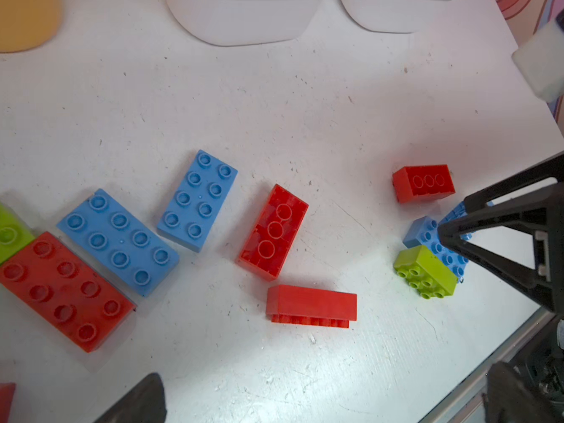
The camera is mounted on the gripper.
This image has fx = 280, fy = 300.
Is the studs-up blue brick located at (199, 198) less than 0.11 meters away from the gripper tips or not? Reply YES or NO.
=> NO
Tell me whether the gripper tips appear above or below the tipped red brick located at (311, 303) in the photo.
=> below
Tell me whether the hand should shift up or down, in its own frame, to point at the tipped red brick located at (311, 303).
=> down
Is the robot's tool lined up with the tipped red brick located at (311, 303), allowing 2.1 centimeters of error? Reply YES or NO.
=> NO
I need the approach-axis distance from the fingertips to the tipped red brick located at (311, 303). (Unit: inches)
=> 3.9 inches
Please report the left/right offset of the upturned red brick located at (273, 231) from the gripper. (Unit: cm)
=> 1.9 centimeters left
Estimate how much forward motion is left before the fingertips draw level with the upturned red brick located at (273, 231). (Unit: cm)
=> 13.4 centimeters
